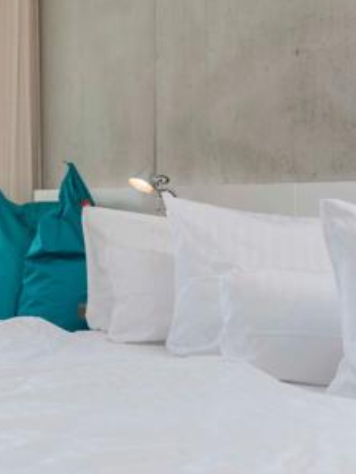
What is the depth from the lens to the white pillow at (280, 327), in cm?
162.3
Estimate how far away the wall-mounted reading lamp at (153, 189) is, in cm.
278.3
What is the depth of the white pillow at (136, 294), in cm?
217.0
